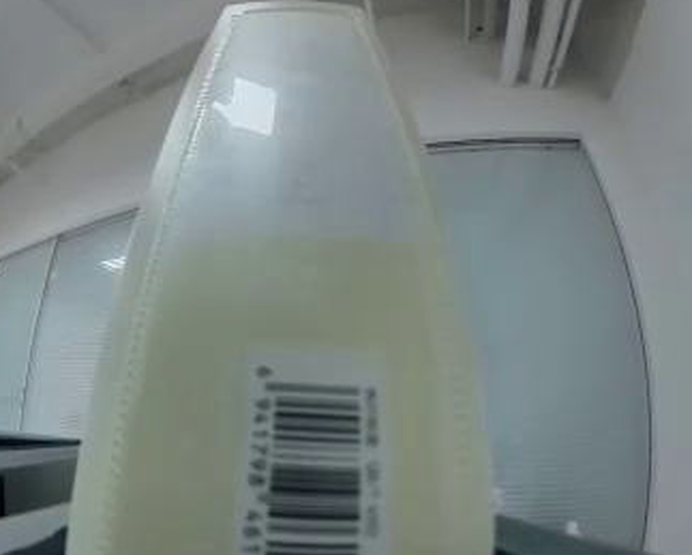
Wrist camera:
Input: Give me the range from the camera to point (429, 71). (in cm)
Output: About 186.7 cm.
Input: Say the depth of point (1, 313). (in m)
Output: I'd estimate 1.660 m.
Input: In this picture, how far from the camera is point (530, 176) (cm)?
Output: 150.6 cm, roughly.
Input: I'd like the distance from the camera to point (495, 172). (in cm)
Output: Point (495, 172) sits about 153.6 cm away.
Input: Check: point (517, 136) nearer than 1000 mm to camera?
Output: No.
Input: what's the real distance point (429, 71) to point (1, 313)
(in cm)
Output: About 355.3 cm apart.
